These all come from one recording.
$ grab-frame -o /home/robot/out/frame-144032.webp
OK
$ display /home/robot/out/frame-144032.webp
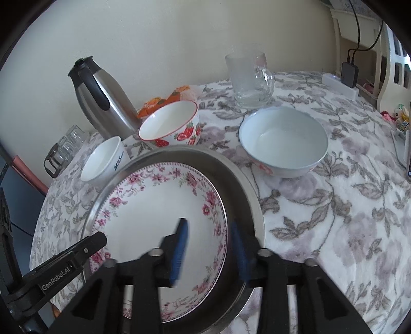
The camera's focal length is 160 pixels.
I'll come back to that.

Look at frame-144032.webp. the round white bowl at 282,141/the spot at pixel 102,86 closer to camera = the round white bowl at 282,141
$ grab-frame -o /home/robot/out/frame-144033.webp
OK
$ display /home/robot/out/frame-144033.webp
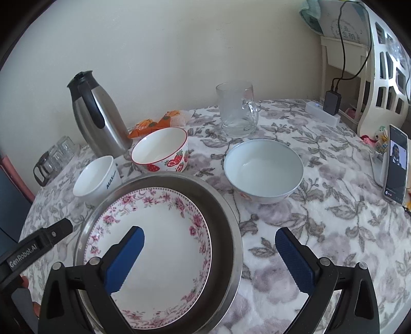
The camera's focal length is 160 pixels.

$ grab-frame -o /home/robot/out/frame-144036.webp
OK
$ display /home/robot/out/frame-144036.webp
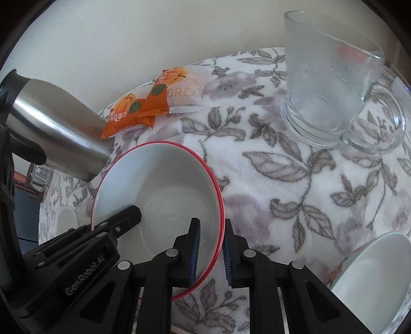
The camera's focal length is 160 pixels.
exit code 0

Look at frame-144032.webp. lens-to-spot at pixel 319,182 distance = 17 cm
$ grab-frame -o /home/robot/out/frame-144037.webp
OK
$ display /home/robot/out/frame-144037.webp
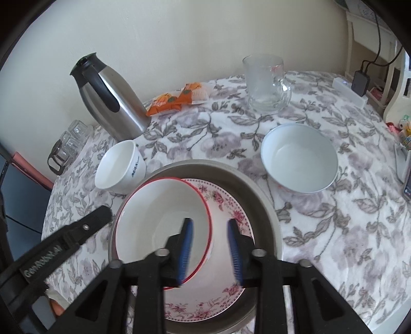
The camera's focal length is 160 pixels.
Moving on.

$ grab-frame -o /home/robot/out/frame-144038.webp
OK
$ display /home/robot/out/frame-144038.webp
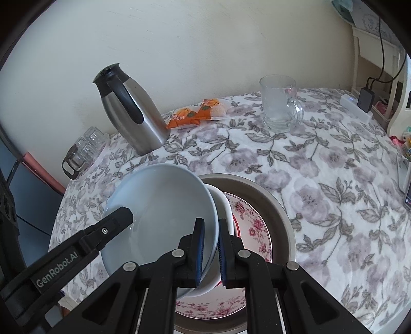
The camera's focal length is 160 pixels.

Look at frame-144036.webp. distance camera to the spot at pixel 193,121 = 18 cm
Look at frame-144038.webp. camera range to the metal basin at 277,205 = 19 cm
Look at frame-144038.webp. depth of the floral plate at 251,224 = 20 cm
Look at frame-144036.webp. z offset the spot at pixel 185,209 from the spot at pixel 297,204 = 3 cm
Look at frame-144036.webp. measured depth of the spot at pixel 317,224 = 11 cm
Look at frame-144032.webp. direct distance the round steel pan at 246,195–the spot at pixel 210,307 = 10 cm
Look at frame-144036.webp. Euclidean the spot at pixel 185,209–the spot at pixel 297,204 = 11 cm
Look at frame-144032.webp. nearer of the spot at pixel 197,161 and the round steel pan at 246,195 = the round steel pan at 246,195
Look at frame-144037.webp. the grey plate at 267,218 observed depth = 15 cm
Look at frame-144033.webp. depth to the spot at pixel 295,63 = 40 cm
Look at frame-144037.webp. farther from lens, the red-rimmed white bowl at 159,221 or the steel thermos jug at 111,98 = the steel thermos jug
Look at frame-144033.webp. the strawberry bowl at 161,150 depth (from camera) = 34 cm
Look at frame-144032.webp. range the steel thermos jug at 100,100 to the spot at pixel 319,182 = 42 cm
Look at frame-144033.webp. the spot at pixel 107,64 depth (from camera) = 36 cm
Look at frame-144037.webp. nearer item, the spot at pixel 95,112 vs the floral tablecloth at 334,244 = the floral tablecloth at 334,244
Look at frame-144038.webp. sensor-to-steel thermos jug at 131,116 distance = 29 cm
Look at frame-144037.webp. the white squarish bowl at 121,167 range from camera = 34 cm
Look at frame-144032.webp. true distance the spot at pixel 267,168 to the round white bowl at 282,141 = 7 cm
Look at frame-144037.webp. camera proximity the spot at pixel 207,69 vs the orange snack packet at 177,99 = the orange snack packet at 177,99
